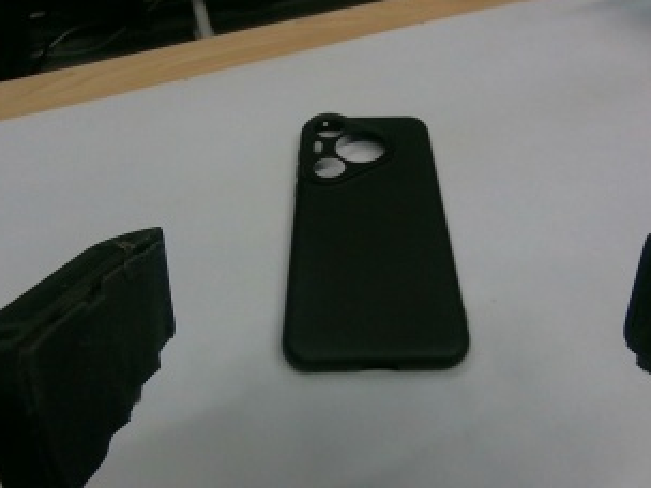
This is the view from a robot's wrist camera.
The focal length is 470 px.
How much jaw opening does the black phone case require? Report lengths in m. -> 0.075 m.
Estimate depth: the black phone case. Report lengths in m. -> 0.198 m.
